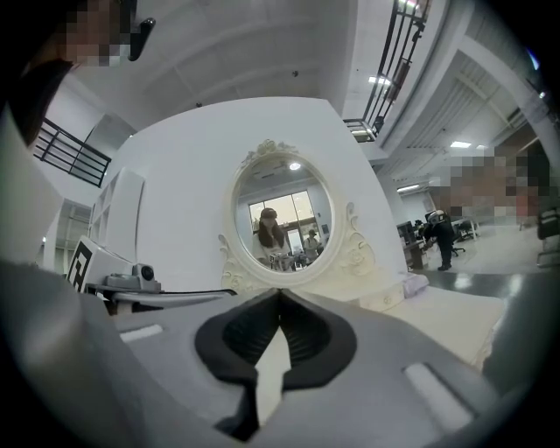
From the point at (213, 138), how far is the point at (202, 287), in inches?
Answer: Looks like 37.3 in.
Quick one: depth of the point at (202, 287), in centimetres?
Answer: Looks like 55.9 cm.
